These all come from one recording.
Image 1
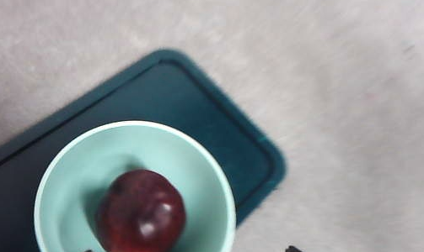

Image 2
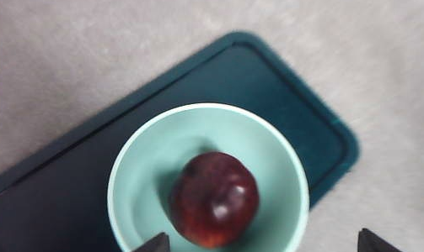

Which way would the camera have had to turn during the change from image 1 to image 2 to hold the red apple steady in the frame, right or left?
right
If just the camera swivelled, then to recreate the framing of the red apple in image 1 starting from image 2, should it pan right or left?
right
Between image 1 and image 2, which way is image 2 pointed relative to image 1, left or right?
left
